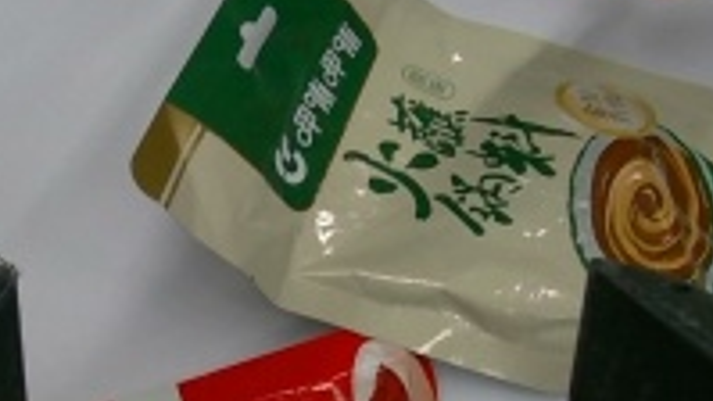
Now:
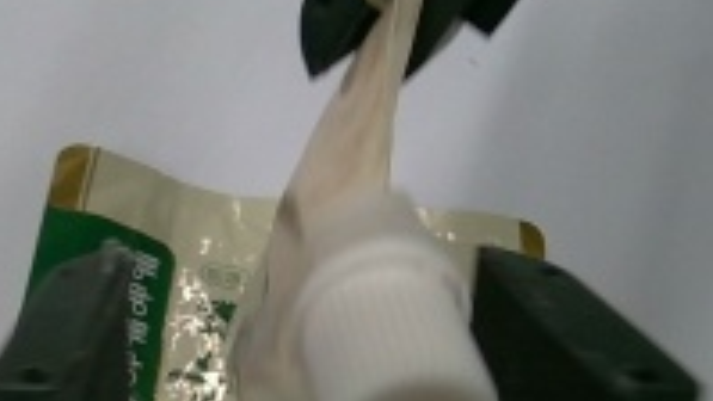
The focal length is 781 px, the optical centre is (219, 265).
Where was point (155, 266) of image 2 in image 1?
[356, 47]
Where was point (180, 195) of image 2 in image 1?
out of view
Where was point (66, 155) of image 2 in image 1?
out of view
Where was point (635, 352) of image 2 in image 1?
on the gripper
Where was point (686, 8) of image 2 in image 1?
out of view
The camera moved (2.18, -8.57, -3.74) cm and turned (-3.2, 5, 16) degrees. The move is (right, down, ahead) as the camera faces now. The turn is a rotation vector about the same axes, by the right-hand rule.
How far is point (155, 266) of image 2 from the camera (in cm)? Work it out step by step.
Match in image 1: (356, 47)
Lens distortion: small
Without the rotation = (356, 47) rotated by (3.2, -5, -16) degrees = (218, -19)
Disparity in y = -19 - 266 = -285 px
Pixels from centre = -19 - 265 = -284 px
Depth = (focal length * move down - pixels from centre * move ahead) / disparity = (781 * (-8.57) - (-284) * (-3.74)) / (-285) = (-6693.17 - 1062.16) / (-285) = -7755.33 / (-285) = 27.2 cm
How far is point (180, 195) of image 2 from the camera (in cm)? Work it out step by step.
Match in image 1: out of view, so can't triangulate
Depth: about 28.6 cm
